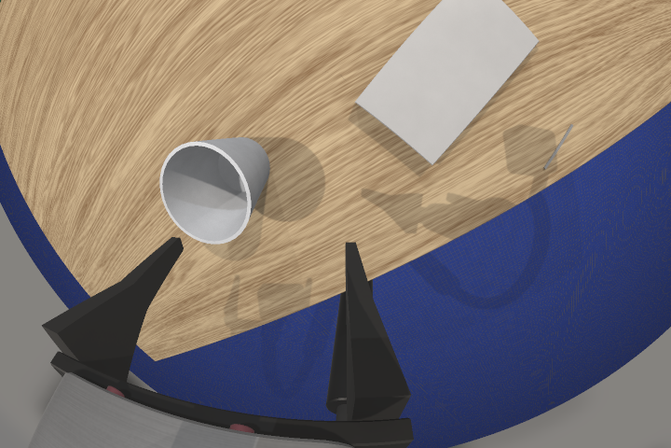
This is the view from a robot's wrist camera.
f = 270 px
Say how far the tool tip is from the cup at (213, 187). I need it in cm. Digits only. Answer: 16.9
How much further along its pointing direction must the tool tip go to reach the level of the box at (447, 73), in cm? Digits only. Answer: 12.5
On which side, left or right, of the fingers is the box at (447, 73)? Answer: right
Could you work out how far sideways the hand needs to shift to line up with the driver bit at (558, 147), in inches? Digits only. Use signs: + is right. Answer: +10.5
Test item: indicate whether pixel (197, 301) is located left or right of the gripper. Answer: left
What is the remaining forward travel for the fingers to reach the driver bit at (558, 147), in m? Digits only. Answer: 0.131
